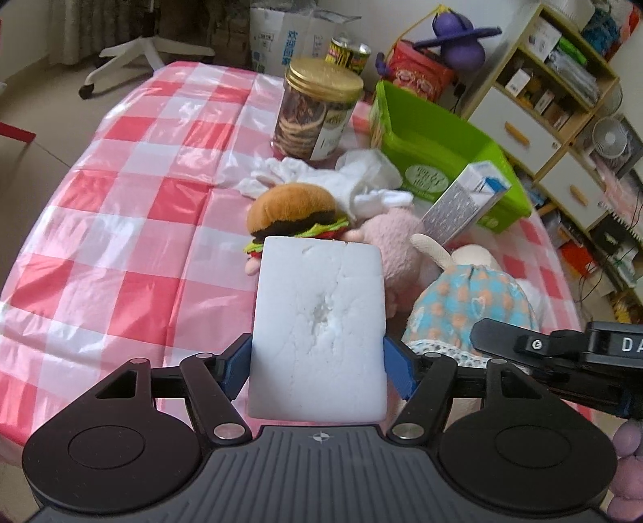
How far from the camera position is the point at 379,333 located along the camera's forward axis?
0.137m

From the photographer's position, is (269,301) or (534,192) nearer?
(269,301)

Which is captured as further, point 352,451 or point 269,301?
point 269,301

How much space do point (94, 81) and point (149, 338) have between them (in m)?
1.095

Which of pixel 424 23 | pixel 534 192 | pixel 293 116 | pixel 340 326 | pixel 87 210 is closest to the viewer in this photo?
pixel 340 326

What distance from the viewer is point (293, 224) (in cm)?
21.1

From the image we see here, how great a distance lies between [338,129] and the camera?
0.299 m

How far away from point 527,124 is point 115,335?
1.241 metres

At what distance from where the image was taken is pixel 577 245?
3.391ft

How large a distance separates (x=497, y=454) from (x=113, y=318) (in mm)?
236

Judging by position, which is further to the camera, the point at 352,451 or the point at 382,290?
the point at 382,290

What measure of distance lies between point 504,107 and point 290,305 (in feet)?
3.673

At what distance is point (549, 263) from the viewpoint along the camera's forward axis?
0.424 m

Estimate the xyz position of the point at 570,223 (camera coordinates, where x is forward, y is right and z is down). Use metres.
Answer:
(1.028, 1.134, -0.183)

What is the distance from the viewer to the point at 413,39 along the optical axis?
935mm

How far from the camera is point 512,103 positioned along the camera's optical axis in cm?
81.0

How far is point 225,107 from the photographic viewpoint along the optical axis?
35.8 centimetres

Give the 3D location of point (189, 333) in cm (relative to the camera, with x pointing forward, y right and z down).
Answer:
(20.0, -9.5, 5.1)

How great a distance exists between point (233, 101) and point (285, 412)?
39.7cm

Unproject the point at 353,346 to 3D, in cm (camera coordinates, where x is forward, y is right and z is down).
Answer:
(13.3, 1.4, 3.8)

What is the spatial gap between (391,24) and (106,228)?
1331mm

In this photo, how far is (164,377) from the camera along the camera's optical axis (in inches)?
3.29

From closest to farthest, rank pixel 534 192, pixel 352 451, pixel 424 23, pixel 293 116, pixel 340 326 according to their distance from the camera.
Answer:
pixel 352 451, pixel 340 326, pixel 293 116, pixel 424 23, pixel 534 192
